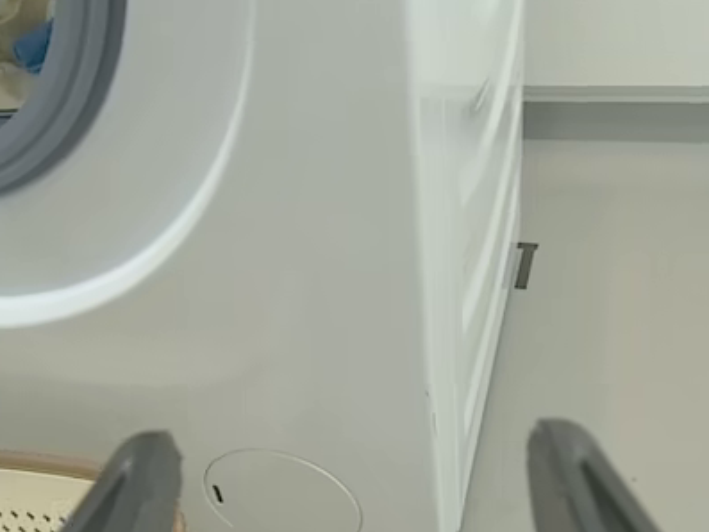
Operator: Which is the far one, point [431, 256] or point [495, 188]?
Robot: point [495, 188]
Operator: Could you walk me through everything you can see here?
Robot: The front corner of a white appliance, which looks like a washer or dryer, fills much of the view, with part of a grey-ringed round opening at the top left and a round cover near the bottom. A pale surface stretches off to the right, and a bit of a cream basket with holes shows at the lower left. Two blurry grey gripper fingers poke in from the bottom edge.
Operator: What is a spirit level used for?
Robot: A spirit level is used to check whether a surface is perfectly horizontal or vertical.
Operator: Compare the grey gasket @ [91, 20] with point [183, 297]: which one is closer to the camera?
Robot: grey gasket @ [91, 20]
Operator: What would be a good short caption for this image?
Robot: Gripper beside a white laundry machine
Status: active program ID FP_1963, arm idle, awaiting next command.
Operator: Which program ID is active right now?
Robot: The active program ID is FP_1963.
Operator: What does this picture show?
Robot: It shows a close view of a white front-loading laundry machine, with two grey gripper fingers in the foreground.
